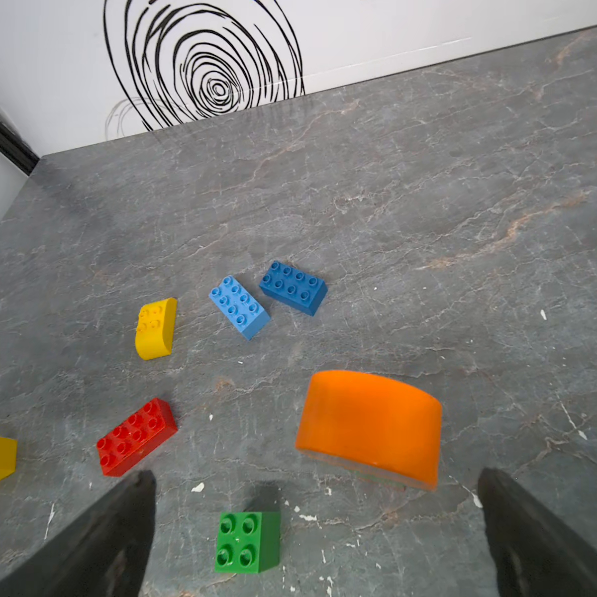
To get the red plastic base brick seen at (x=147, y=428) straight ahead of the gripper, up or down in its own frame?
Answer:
Down
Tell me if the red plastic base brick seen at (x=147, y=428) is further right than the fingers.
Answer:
No
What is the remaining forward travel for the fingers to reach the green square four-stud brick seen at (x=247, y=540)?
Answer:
About 6.9 centimetres
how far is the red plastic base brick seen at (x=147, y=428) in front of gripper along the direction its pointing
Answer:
About 15.6 centimetres
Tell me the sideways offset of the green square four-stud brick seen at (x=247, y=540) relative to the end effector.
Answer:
4.9 centimetres left
